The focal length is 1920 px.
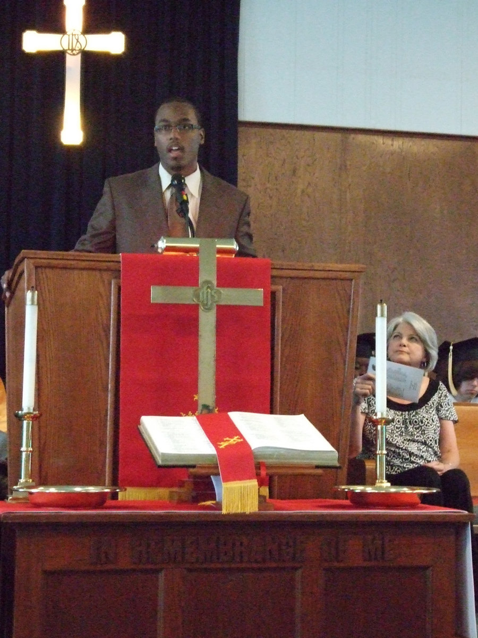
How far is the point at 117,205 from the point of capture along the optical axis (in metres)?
7.27

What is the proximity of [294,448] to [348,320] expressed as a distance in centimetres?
113

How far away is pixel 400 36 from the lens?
13.0 m

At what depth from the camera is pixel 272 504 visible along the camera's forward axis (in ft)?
15.2

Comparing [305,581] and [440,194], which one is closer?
[305,581]

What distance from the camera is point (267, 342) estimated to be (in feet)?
17.7

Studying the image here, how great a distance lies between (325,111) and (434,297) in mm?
1484

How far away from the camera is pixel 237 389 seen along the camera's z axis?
5340 millimetres

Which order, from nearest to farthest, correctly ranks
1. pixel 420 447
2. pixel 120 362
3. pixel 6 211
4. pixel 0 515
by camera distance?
pixel 0 515, pixel 120 362, pixel 420 447, pixel 6 211

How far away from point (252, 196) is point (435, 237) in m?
1.35

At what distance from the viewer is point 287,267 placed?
550 centimetres

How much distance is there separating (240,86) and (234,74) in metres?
0.26

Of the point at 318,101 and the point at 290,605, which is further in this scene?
the point at 318,101

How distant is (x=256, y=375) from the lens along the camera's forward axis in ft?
17.6

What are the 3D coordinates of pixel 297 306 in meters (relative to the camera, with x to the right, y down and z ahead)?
(0.17, -0.04, 5.48)

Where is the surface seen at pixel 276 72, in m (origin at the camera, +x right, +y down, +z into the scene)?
(0.25, -1.64, 12.80)

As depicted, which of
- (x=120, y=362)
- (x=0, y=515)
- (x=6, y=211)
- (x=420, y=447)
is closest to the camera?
(x=0, y=515)

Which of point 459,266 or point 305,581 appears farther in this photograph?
point 459,266

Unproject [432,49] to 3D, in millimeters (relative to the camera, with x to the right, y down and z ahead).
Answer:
(1315, -1836, 13070)

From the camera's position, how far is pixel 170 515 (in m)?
4.22

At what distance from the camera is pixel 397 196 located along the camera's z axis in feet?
43.4

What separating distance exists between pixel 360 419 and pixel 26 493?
281 centimetres

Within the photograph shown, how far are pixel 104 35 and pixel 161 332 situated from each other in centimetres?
591
